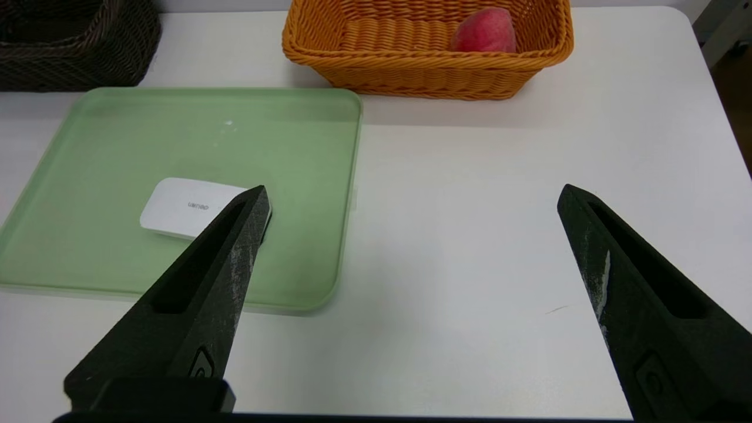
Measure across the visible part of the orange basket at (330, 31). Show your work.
Real size ≈ 28.4 cm
Opposite edges: (283, 49), (571, 49)
Size in pixels = 571 − 283 = 288 px
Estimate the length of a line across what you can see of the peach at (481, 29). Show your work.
Real size ≈ 5.8 cm
Opposite edges: (457, 29), (513, 30)
Size in pixels = √((513 − 457)² + (30 − 29)²) = 56 px
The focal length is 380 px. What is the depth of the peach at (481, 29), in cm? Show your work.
Distance = focal length × real size / size in pixels = 380 × 5.8 / 56 = 39.4 cm
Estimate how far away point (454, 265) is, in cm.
36.4
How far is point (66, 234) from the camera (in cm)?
41.4
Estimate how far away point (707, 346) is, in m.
0.066
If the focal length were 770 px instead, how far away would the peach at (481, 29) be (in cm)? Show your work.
Distance = focal length × real size / size in pixels = 770 × 5.8 / 56 = 79.8 cm
